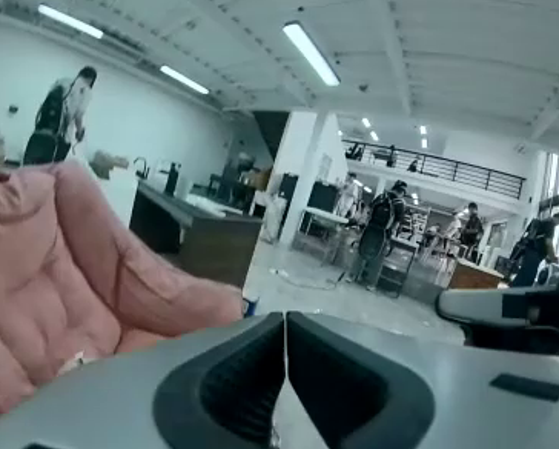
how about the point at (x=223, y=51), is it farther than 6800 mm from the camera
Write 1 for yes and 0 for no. 0
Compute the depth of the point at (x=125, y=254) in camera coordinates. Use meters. 0.611 m
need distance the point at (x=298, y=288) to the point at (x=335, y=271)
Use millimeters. 1181 mm
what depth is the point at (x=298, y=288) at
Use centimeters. 242.1 cm
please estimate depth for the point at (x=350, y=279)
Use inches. 126.9 in
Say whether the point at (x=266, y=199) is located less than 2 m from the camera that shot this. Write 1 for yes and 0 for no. 0
